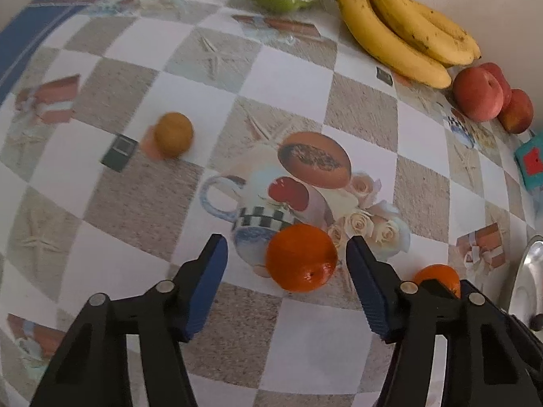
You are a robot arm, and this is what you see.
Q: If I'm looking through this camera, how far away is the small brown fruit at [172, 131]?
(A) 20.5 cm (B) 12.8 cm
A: B
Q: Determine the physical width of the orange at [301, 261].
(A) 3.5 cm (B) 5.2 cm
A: A
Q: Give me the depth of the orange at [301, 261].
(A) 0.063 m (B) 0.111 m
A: B
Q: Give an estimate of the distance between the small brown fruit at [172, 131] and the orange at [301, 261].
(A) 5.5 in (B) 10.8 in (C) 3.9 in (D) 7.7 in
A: C
